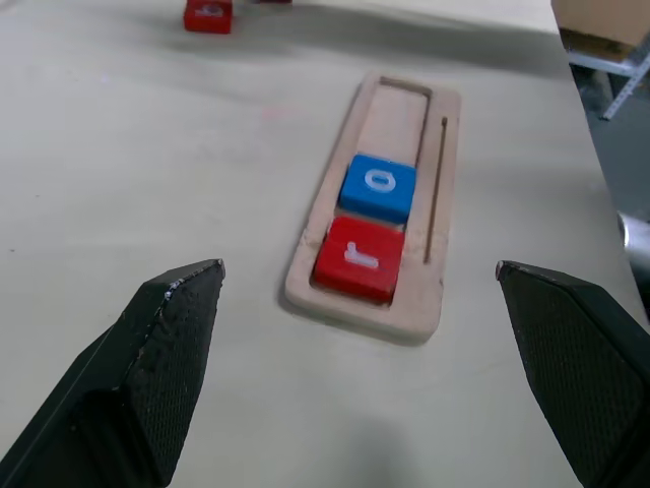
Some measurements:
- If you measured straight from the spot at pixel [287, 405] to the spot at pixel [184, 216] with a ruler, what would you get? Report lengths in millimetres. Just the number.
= 92
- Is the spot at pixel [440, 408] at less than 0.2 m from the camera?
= Yes
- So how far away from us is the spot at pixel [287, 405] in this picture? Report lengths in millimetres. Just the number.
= 130
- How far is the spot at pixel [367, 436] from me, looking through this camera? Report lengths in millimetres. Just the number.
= 127
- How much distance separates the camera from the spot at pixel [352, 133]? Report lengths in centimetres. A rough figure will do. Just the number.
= 22
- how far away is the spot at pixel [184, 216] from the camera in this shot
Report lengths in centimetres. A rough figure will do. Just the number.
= 17
